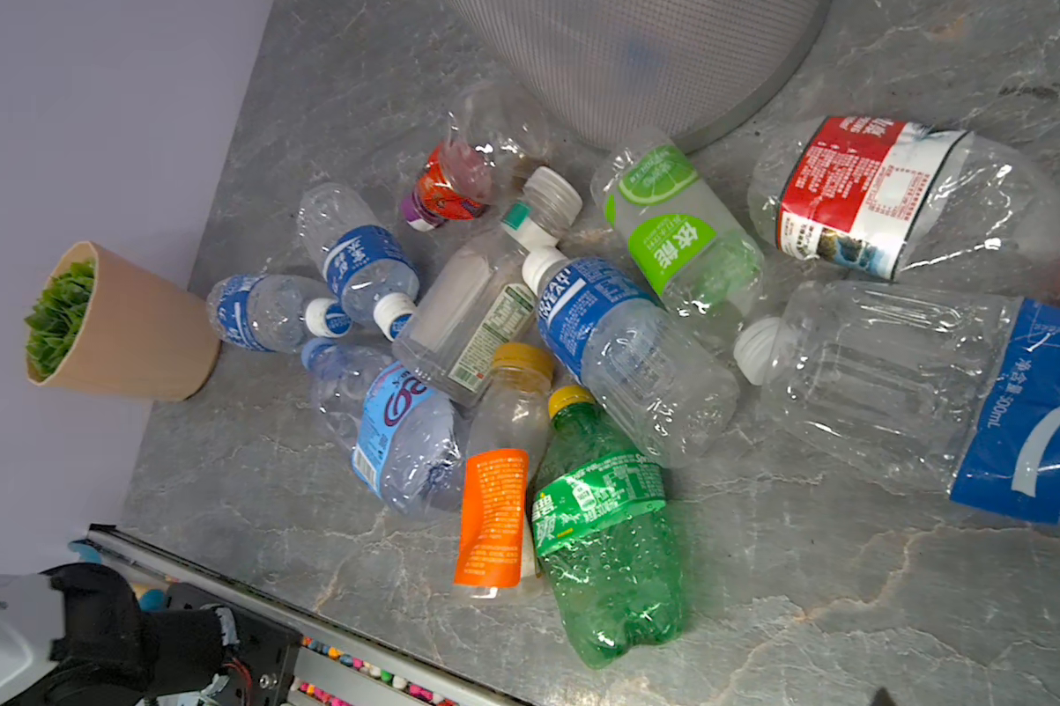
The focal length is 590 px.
width of the green bottle in scene - 8 cm
the green bottle tip-to-tip length - 15 cm
the green bottle z distance from camera - 32 cm
